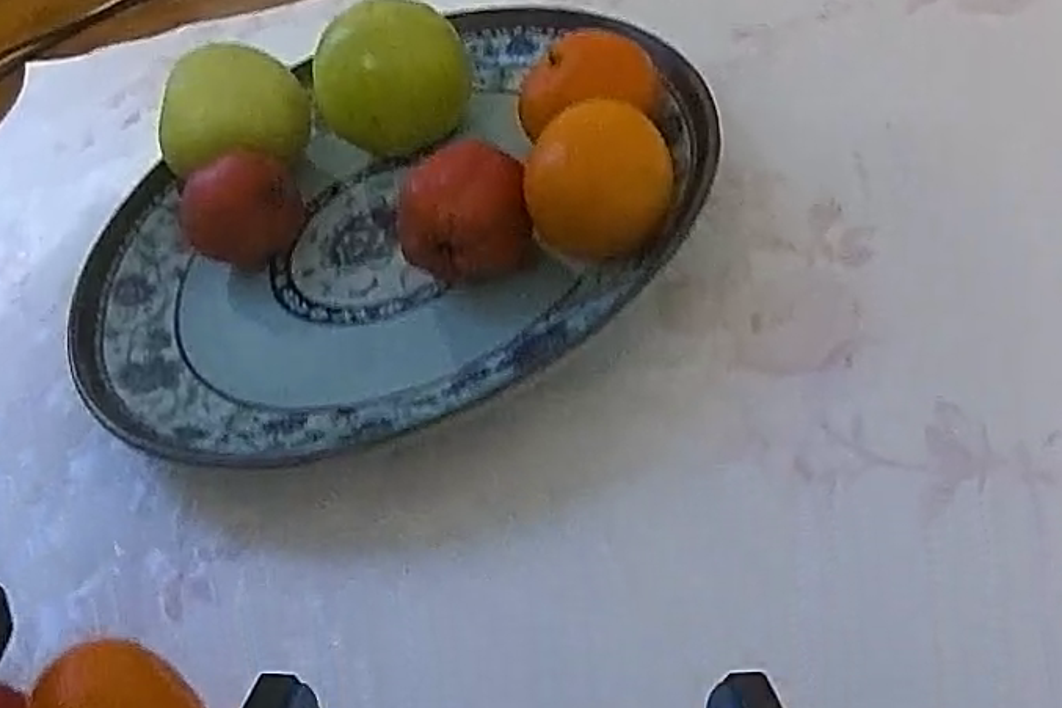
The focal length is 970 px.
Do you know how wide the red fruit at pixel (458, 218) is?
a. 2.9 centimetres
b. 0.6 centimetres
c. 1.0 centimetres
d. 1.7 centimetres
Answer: a. 2.9 centimetres
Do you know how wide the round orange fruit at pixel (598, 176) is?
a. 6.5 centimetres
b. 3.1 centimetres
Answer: b. 3.1 centimetres
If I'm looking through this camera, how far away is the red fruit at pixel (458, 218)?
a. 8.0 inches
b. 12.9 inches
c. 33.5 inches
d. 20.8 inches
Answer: a. 8.0 inches
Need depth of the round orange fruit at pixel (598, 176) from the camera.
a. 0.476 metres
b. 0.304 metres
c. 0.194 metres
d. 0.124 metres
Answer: c. 0.194 metres
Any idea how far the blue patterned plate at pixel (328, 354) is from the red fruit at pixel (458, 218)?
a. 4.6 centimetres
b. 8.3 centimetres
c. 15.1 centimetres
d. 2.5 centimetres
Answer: a. 4.6 centimetres
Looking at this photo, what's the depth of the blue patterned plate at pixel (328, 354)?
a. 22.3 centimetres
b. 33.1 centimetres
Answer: a. 22.3 centimetres
